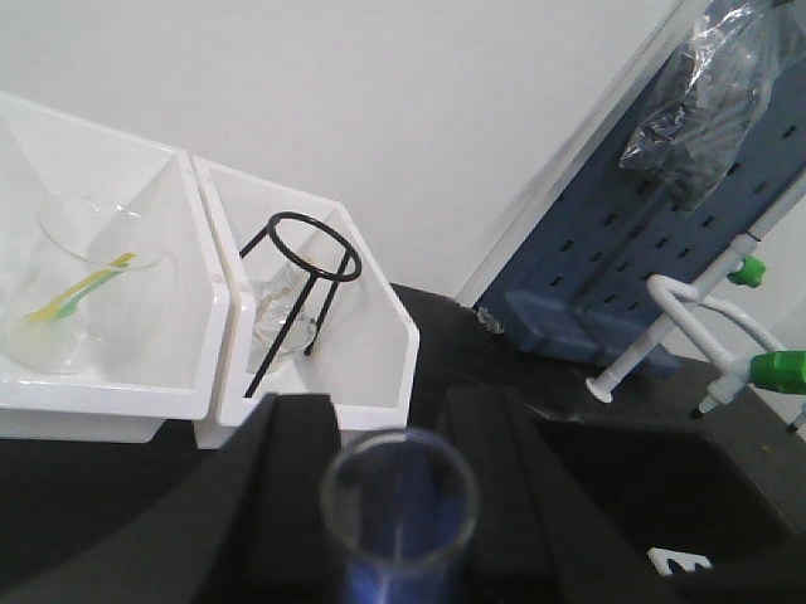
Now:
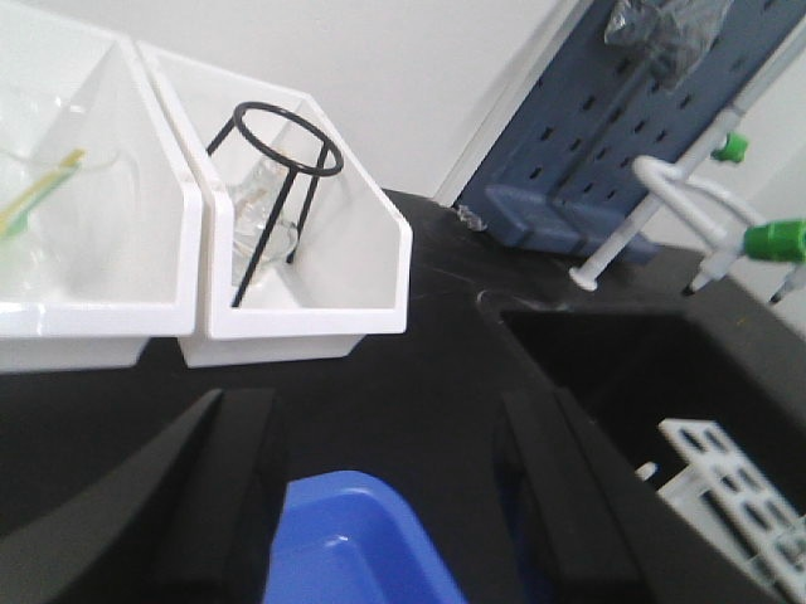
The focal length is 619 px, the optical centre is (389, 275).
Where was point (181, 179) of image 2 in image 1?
[213, 280]
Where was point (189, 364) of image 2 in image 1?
[199, 446]
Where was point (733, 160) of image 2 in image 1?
[749, 284]
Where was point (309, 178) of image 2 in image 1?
[329, 282]
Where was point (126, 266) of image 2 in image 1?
[156, 352]
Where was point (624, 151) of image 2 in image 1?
[645, 265]
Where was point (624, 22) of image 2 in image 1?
[638, 149]
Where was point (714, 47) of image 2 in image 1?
[732, 173]
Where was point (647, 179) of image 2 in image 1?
[660, 298]
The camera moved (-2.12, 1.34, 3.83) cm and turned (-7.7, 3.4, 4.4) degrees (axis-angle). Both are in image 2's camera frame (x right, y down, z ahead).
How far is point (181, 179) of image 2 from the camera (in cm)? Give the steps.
Match in image 1: (213, 280)
Lens distortion: small
Without the rotation = (213, 280) rotated by (7.7, -3.4, -4.4) degrees = (169, 211)
Shift in y = 211 − 179 = 32 px
Pixels from centre = 211 − 275 = -64 px
Depth = (focal length × move down − pixels from centre × move ahead) / shift = (619 × 1.34 − (-64) × 3.83) / 32 = (829.46 − (-245.12)) / 32 = 1074.58 / 32 = 33.6 cm
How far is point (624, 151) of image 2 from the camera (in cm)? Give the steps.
Match in image 1: (645, 265)
Lens distortion: small
Without the rotation = (645, 265) rotated by (7.7, -3.4, -4.4) degrees = (601, 164)
Shift in x = 601 − 624 = -23 px
Pixels from centre = 601 − 389 = 212 px
Depth = (focal length × move right − pixels from centre × move ahead) / shift = (619 × (-2.12) − 212 × 3.83) / (-23) = (-1312.28 − 811.96) / (-23) = -2124.24 / (-23) = 92.4 cm
